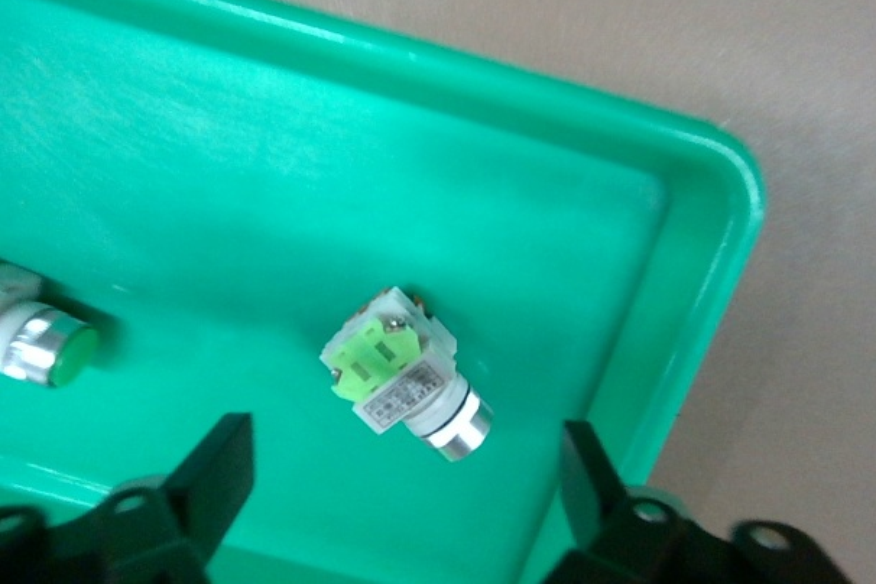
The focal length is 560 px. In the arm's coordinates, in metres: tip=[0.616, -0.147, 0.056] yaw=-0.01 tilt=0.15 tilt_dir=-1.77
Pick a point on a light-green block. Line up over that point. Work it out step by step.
Light-green block: at (404, 375)
Where the gripper would land: (415, 403)
Gap right in the picture ≈ -0.003 m
Gap up in the picture ≈ 0.011 m
Picture right, in the arm's axes = (cos(yaw), sin(yaw)) = (cos(-0.01), sin(-0.01)) = (1.000, -0.010)
Picture up, in the arm's axes = (-sin(yaw), cos(yaw)) = (0.010, 1.000)
Move = gap right * picture right + gap up * picture up = -0.003 * (1.000, -0.010) + 0.011 * (0.010, 1.000) = (-0.003, 0.011) m
New position = tip + move = (0.616, -0.147) + (-0.003, 0.011) = (0.613, -0.136) m
Distance to move = sqrt((-0.003)^2 + 0.011^2) = 0.011 m
Lined up before the move (within 0.02 m)? 0.011 < 0.02, so yes
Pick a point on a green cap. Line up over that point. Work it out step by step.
Green cap: at (75, 354)
Where the gripper would land: (415, 403)
Gap right in the picture ≈ -0.130 m
Gap up in the picture ≈ 0.011 m
Picture right, in the arm's axes = (cos(yaw), sin(yaw)) = (cos(-0.01), sin(-0.01)) = (1.000, -0.010)
Picture up, in the arm's axes = (-sin(yaw), cos(yaw)) = (0.010, 1.000)
Move = gap right * picture right + gap up * picture up = -0.130 * (1.000, -0.010) + 0.011 * (0.010, 1.000) = (-0.130, 0.012) m
New position = tip + move = (0.616, -0.147) + (-0.130, 0.012) = (0.486, -0.135) m
Distance to move = sqrt((-0.130)^2 + 0.012^2) = 0.131 m
Lined up before the move (within 0.02 m)? 0.131 >= 0.02, so no
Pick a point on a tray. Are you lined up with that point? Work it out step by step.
Tray: at (265, 151)
Where the gripper would land: (415, 403)
Gap right in the picture ≈ -0.053 m
Gap up in the picture ≈ 0.084 m
Picture right, in the arm's axes = (cos(yaw), sin(yaw)) = (cos(-0.01), sin(-0.01)) = (1.000, -0.010)
Picture up, in the arm's axes = (-sin(yaw), cos(yaw)) = (0.010, 1.000)
Move = gap right * picture right + gap up * picture up = -0.053 * (1.000, -0.010) + 0.084 * (0.010, 1.000) = (-0.052, 0.085) m
New position = tip + move = (0.616, -0.147) + (-0.052, 0.085) = (0.564, -0.062) m
Distance to move = sqrt((-0.052)^2 + 0.085^2) = 0.100 m
Lined up (within 0.02 m)? 0.100 >= 0.02, so no
